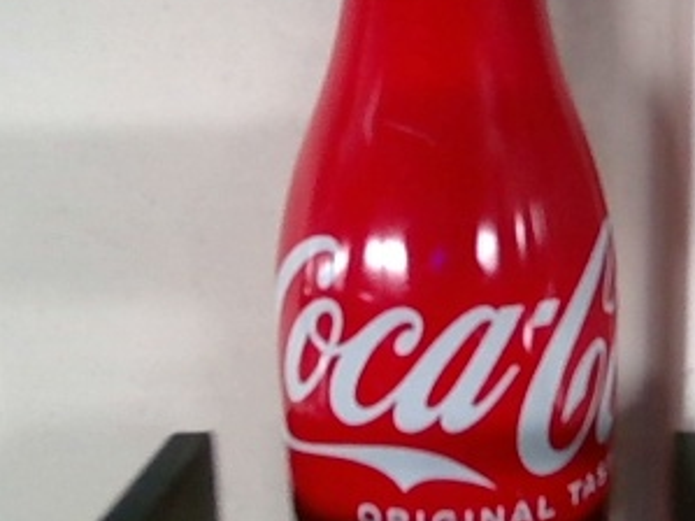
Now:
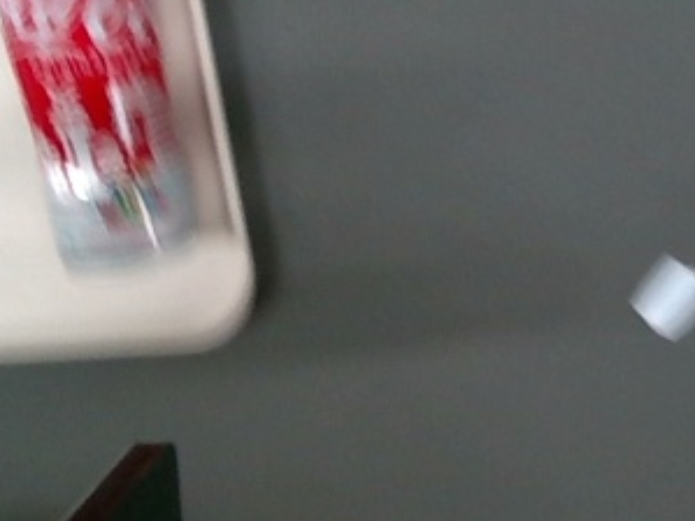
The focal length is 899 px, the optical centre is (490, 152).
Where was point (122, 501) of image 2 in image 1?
on the gripper
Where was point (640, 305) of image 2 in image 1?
out of view
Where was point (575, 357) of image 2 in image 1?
out of view
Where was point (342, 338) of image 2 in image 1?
out of view
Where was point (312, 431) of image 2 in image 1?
out of view
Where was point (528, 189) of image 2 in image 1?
out of view
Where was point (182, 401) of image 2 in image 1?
out of view
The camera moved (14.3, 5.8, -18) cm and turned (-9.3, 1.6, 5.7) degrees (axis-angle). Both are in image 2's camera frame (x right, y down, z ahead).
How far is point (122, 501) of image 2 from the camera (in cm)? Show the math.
Same point in image 1: it moves with the camera, so can't triangulate
Depth by eye ≈ 12.0 cm
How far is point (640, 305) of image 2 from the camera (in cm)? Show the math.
Same point in image 1: out of view, so can't triangulate
Depth by eye ≈ 37.5 cm
